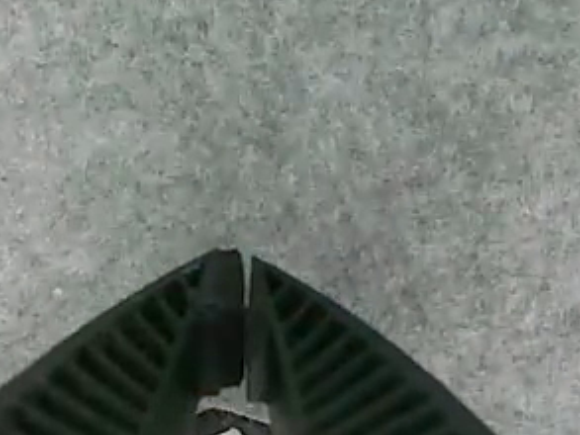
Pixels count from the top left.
Operator: How far away does pixel (557, 18) sit from the point where this was shot?
A) 146.7 cm
B) 41.2 cm
C) 21.9 cm
D) 77.8 cm
Robot: C) 21.9 cm
Operator: From pixel (210, 151), how far is pixel (327, 434)?
A) 13.9 cm
B) 21.8 cm
Robot: A) 13.9 cm
Operator: what depth is pixel (363, 240) at
A) 6.6 cm
B) 12.6 cm
C) 24.0 cm
D) 3.5 cm
Robot: C) 24.0 cm
Operator: Camera-to-pixel (307, 169) range?
A) 41.3 cm
B) 13.2 cm
C) 7.4 cm
D) 23.3 cm
Robot: D) 23.3 cm
Operator: Give the depth of pixel (545, 368) relative to the camera.
A) 25.4 cm
B) 54.1 cm
C) 246.7 cm
D) 115.6 cm
Robot: A) 25.4 cm
Operator: What is the distance between pixel (363, 240) and pixel (545, 368), measured point to point?
A) 11.3 cm
B) 6.4 cm
C) 3.7 cm
D) 2.1 cm
Robot: B) 6.4 cm
